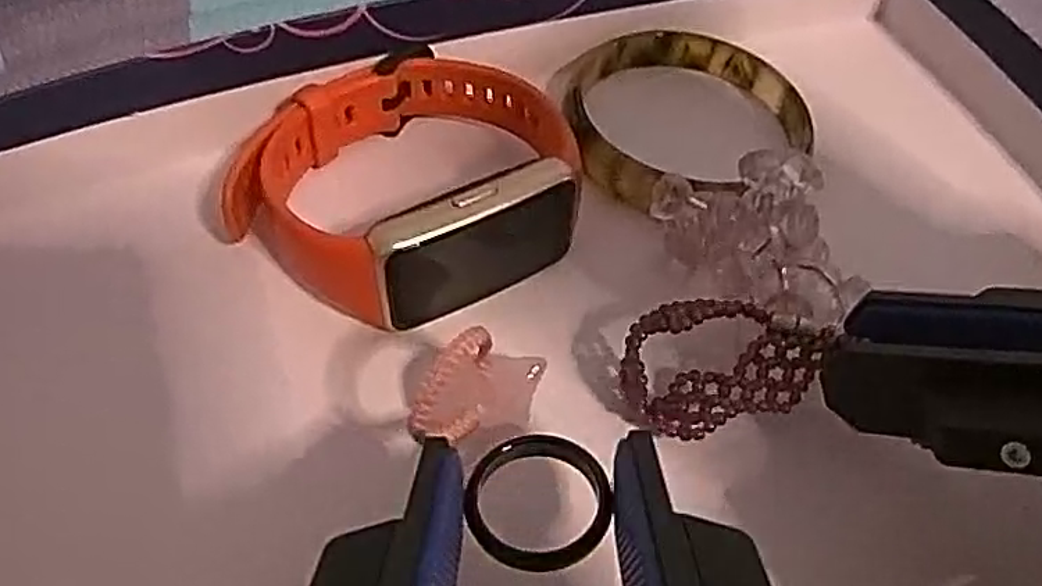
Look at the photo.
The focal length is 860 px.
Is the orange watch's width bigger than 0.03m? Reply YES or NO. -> YES
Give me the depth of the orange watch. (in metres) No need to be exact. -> 0.16m
